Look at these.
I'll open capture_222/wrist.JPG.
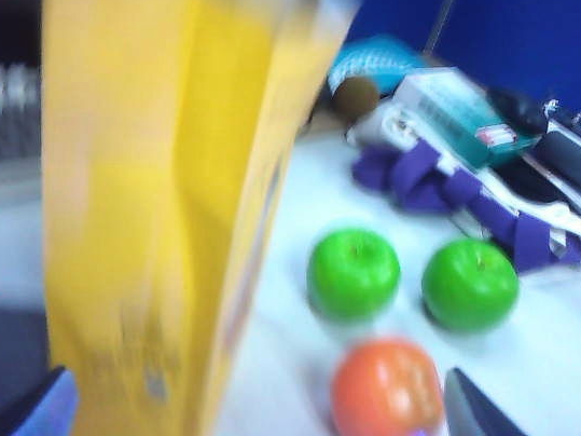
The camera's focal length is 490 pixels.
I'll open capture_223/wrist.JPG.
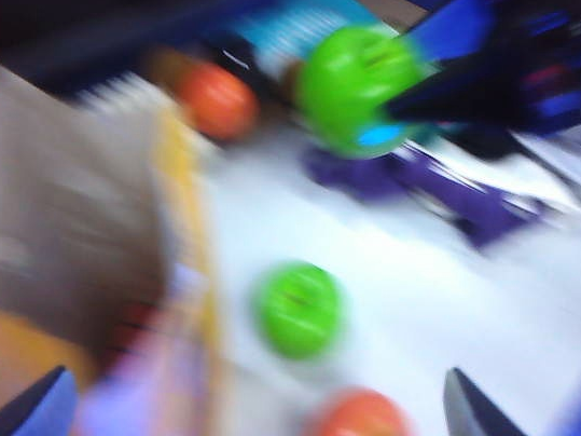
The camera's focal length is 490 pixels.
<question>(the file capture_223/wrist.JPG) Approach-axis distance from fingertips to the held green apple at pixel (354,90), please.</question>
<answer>20 centimetres</answer>
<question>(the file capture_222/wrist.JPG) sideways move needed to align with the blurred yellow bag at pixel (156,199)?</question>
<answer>Left by 5 centimetres</answer>
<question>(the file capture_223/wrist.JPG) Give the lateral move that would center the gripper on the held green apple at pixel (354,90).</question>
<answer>Right by 4 centimetres</answer>
